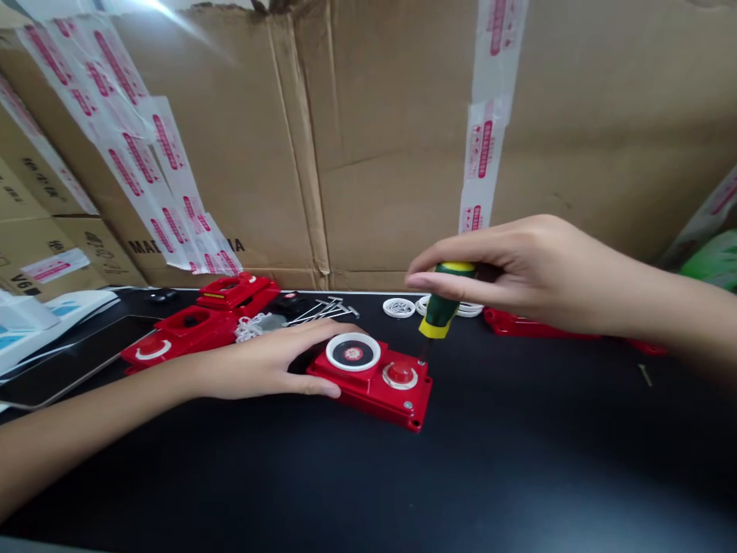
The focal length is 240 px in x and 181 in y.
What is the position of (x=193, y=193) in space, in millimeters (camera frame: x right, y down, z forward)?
(-281, -177, 360)

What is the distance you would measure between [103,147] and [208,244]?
216mm

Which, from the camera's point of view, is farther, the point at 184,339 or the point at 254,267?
the point at 254,267

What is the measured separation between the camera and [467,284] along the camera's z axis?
14.8cm

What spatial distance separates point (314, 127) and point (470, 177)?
232mm

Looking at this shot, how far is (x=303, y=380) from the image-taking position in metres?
0.217

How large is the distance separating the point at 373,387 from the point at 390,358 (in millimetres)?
38

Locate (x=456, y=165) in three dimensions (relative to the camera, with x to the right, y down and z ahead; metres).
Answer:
(0.120, -0.203, 0.343)

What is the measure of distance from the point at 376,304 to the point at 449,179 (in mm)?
271

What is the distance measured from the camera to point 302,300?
39.4 centimetres

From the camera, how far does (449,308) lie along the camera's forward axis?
0.615 ft

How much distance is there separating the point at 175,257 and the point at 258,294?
7.70 inches

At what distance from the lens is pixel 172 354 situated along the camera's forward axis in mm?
267

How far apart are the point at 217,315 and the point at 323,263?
0.208 m

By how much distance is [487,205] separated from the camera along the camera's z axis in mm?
377

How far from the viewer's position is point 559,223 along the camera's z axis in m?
0.144

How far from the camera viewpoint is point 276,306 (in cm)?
38.0

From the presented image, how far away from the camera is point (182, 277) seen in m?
0.461

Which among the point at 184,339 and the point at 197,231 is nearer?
the point at 184,339

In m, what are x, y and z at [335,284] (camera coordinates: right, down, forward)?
(-0.068, 0.021, 0.477)
